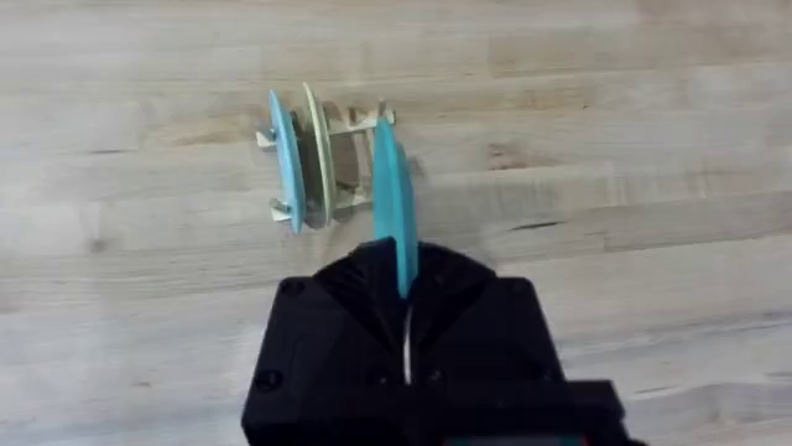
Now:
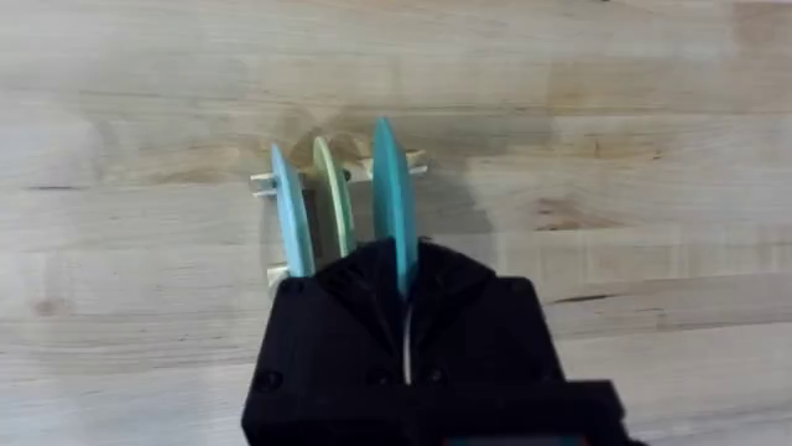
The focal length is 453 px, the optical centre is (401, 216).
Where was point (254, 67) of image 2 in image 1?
[257, 54]
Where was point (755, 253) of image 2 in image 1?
[683, 182]
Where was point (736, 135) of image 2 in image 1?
[651, 86]
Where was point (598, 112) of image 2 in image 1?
[531, 73]
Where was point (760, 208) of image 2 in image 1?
[681, 144]
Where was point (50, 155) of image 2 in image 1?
[105, 127]
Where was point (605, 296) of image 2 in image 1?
[555, 223]
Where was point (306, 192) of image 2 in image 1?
[300, 146]
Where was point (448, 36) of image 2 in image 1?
[405, 23]
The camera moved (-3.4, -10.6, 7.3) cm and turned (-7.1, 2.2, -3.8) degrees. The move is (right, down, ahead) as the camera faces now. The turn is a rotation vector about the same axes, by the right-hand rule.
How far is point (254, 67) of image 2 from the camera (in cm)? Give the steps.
In image 1: (257, 54)
Lens distortion: small
With the camera's turn undone = (257, 54) rotated by (7.1, -2.2, 3.8) degrees = (243, -26)
Parallax in y = -26 - 67 = -93 px
Pixels from centre = -26 - 216 = -242 px
Depth = (focal length * move down - pixels from centre * move ahead) / parallax = (453 * (-10.6) - (-242) * 7.3) / (-93) = (-4801.8 - (-1766.6)) / (-93) = -3035.2 / (-93) = 32.6 cm
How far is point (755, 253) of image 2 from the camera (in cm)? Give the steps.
In image 1: (683, 182)
Lens distortion: small
With the camera's turn undone = (683, 182) rotated by (7.1, -2.2, 3.8) degrees = (667, 144)
Parallax in y = 144 - 253 = -109 px
Pixels from centre = 144 - 216 = -72 px
Depth = (focal length * move down - pixels from centre * move ahead) / parallax = (453 * (-10.6) - (-72) * 7.3) / (-109) = (-4801.8 - (-525.6)) / (-109) = -4276.2 / (-109) = 39.2 cm
